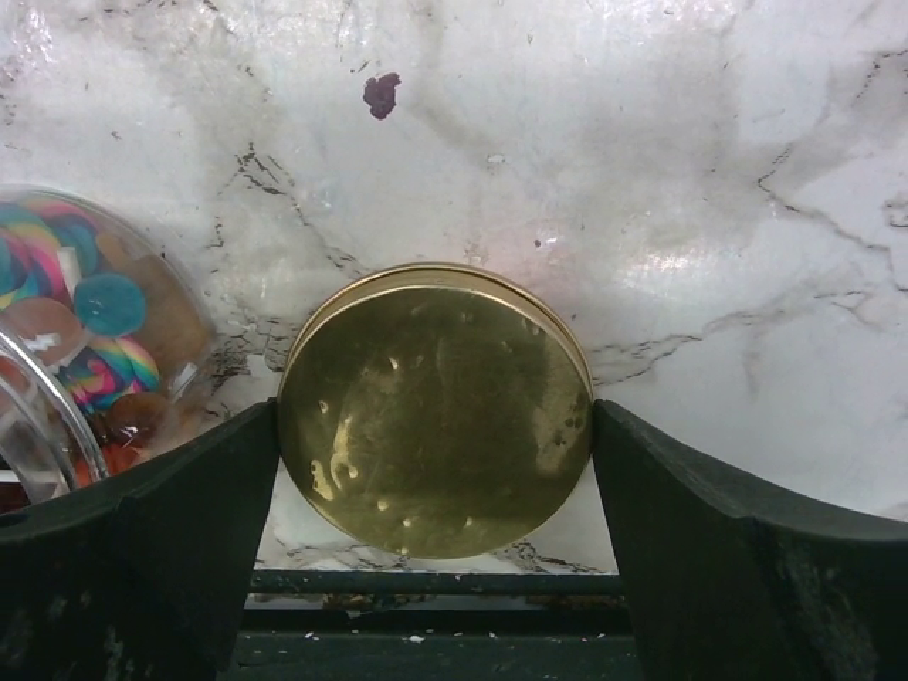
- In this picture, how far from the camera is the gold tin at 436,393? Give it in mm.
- 136 mm
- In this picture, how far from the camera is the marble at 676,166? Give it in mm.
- 127 mm
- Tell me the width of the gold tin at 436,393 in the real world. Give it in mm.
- 78 mm
